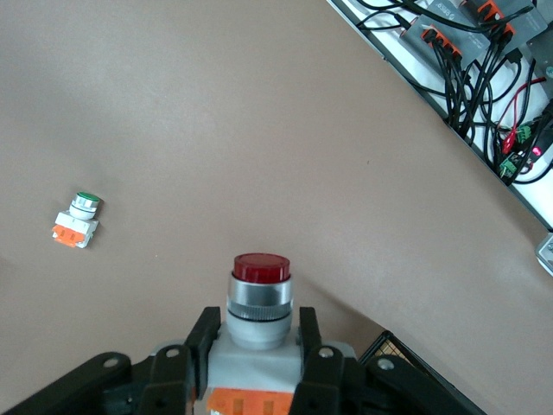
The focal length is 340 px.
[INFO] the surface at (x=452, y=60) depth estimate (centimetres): 42.3
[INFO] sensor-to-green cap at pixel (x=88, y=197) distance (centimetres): 40.4
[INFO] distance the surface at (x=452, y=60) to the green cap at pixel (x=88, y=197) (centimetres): 48.5
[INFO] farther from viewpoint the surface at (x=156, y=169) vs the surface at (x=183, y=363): surface at (x=156, y=169)
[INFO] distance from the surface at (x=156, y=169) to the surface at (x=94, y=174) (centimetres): 7.6
